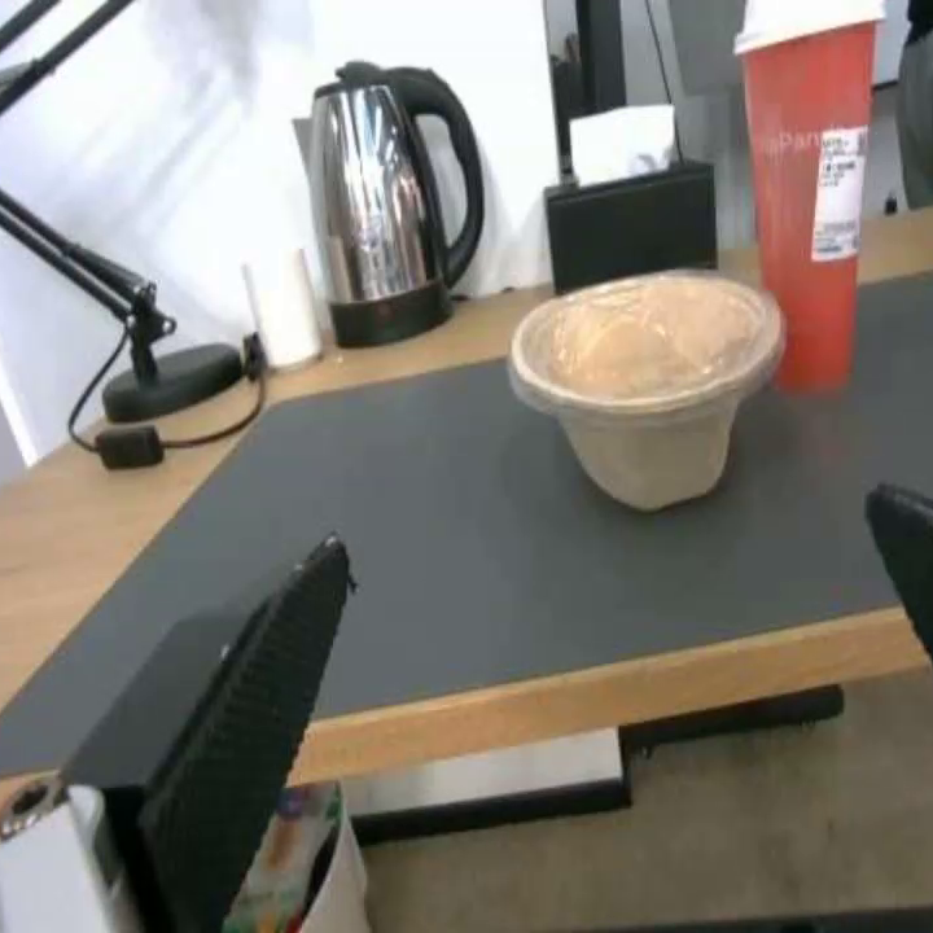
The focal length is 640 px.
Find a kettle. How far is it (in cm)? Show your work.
Pixel: (393, 267)
Edge pixels: (312, 210), (482, 189)
Apparent span = √((482 − 312)² + (210 − 189)²) = 171 px
Actual span ≈ 20.1 cm
Distance = focal length × actual span ÷ apparent span = 640 × 20.1 ÷ 171 = 75.2 cm
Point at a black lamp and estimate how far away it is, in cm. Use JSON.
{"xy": [160, 386], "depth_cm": 68.5}
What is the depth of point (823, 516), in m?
0.322
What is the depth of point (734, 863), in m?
1.113
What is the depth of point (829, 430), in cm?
39.3
